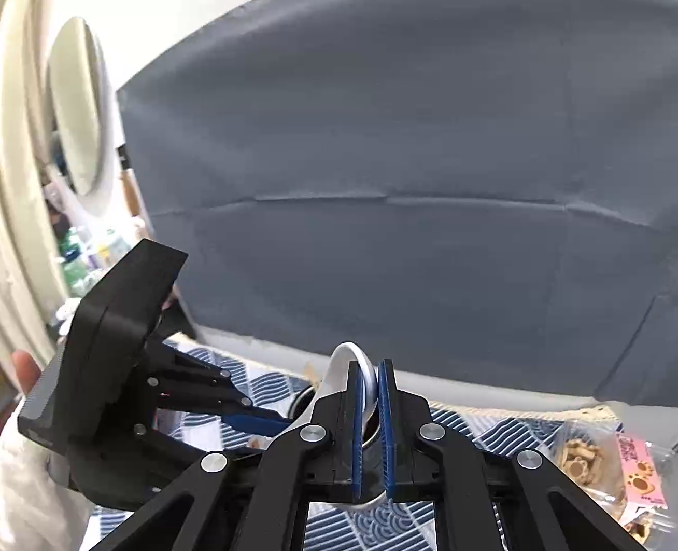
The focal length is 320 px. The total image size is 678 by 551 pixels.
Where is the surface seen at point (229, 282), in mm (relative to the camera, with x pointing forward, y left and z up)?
(608, 216, -12)

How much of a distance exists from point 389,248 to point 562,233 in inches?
8.47

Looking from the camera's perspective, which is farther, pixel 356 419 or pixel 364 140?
pixel 364 140

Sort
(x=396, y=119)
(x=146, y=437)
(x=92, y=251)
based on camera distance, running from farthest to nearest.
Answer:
1. (x=92, y=251)
2. (x=396, y=119)
3. (x=146, y=437)

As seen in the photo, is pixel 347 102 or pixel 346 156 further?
pixel 346 156

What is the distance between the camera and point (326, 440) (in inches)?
2.90

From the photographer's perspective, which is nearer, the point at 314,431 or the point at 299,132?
the point at 314,431

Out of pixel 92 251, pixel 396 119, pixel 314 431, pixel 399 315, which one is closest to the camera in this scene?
pixel 314 431

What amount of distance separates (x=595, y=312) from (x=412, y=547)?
0.37m

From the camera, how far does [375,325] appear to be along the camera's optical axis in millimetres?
492

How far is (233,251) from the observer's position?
1.816 feet

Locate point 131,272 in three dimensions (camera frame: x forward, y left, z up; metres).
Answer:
(0.110, 0.085, 0.002)

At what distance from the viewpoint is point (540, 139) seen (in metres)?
0.26

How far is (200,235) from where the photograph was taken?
0.58 metres

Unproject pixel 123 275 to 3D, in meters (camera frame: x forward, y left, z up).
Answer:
(0.105, 0.085, 0.001)

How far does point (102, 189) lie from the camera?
0.69 meters

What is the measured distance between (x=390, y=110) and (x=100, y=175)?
803mm

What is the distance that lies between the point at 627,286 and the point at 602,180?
0.14m

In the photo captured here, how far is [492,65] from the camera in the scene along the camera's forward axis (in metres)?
0.24

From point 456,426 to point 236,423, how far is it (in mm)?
357

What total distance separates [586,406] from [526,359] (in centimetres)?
16.0

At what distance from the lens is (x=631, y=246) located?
0.25 meters

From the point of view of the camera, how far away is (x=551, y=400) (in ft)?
1.30
